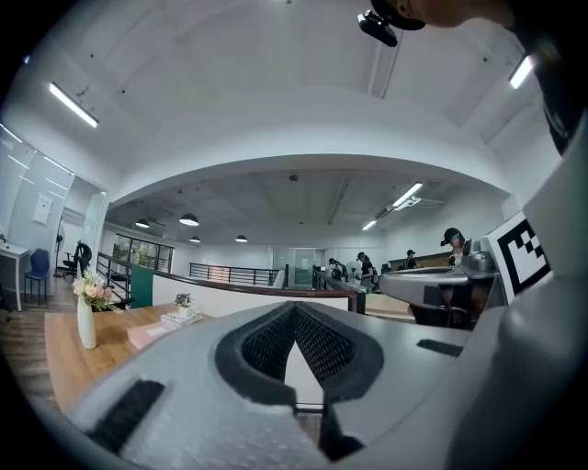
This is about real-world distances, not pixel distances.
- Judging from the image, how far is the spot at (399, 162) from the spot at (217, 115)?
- 2.49 m.
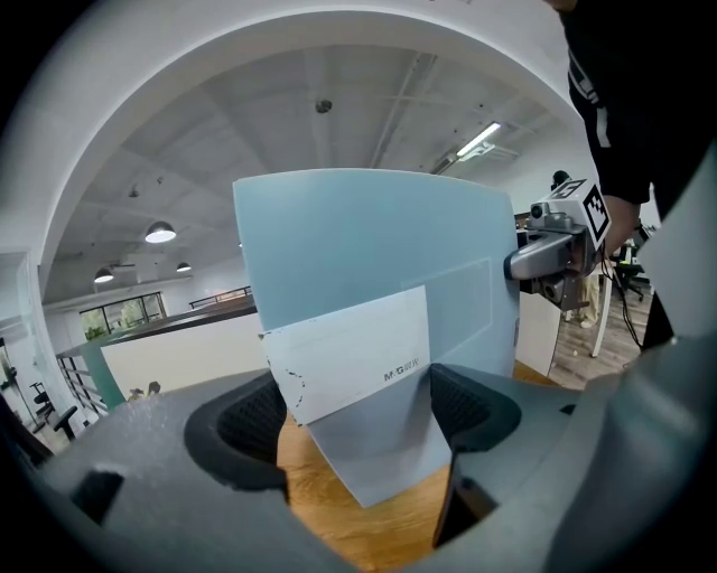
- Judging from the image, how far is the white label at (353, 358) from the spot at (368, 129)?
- 3.88 m.
